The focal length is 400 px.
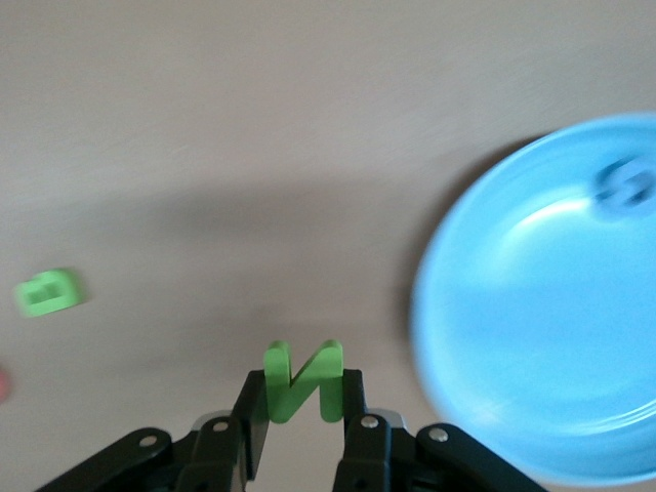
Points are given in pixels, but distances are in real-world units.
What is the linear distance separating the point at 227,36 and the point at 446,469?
0.722ft

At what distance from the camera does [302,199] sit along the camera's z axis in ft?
0.736

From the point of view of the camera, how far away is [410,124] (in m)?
0.215

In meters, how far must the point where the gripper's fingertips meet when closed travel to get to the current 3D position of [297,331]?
0.075

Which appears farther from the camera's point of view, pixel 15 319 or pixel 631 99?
pixel 15 319

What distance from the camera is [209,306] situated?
23.7 cm

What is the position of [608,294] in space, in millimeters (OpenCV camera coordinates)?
(157, 27, 222)

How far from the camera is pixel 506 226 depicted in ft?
0.712

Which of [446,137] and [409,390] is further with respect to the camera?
[409,390]

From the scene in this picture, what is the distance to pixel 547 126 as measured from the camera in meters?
0.212

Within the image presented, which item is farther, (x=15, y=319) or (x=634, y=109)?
(x=15, y=319)

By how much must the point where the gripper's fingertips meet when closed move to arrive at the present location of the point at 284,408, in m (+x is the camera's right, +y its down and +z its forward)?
(-0.006, 0.001, -0.015)

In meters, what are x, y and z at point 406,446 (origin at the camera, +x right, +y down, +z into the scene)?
(0.022, 0.057, 0.112)

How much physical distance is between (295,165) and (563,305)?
0.171 meters

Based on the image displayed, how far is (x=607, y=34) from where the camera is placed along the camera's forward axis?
0.204m

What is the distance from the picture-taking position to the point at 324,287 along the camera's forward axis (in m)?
0.232

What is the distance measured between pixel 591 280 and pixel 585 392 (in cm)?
6.8

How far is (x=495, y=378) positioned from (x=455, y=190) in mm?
112

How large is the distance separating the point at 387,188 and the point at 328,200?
3.4 centimetres

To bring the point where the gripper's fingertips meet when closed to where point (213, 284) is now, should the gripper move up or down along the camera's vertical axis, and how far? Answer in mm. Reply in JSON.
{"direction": "up", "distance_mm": 38}

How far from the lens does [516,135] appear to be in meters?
0.214

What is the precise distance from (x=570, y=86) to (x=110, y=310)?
11.45 inches

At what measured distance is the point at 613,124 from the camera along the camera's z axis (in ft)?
0.623

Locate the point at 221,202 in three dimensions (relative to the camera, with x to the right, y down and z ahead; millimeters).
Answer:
(-62, -26, 227)

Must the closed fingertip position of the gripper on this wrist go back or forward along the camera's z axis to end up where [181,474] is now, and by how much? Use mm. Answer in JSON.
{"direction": "back", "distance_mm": 75}
